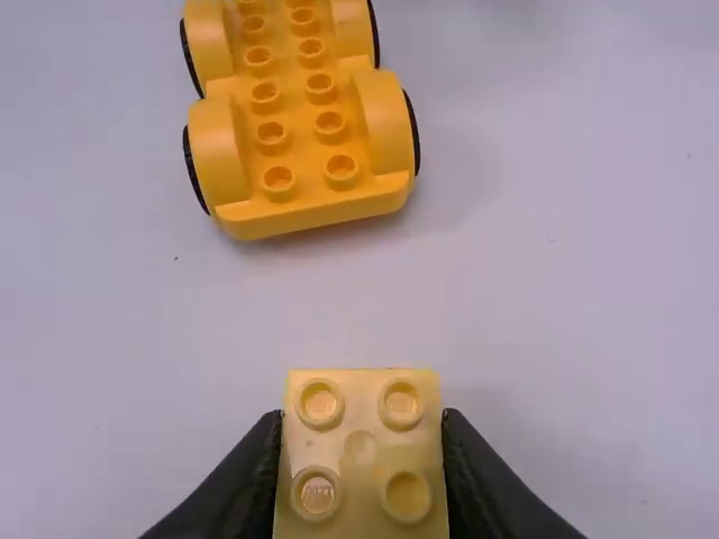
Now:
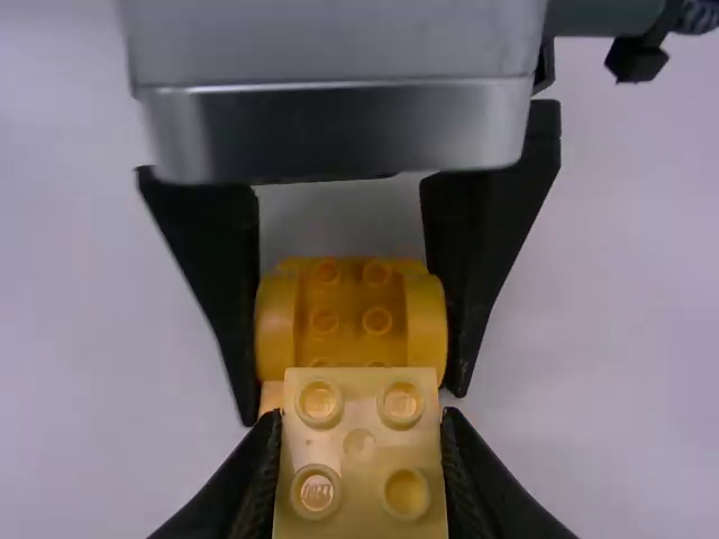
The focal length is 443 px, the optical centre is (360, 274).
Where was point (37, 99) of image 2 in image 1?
out of view
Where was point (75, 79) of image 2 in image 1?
out of view
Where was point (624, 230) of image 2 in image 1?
out of view
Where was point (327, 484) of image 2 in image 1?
moved
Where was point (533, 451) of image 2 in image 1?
[635, 114]
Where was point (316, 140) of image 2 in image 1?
moved
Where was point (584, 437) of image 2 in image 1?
[677, 97]
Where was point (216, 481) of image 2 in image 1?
on the gripper
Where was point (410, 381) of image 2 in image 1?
moved
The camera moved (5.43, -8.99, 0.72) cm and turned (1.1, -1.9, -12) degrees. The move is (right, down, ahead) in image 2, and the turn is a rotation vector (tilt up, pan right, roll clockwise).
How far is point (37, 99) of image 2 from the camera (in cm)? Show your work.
In image 1: out of view, so can't triangulate
Depth ~ 21.1 cm
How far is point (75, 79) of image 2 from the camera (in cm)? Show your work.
In image 1: out of view, so can't triangulate
Depth ~ 21.9 cm
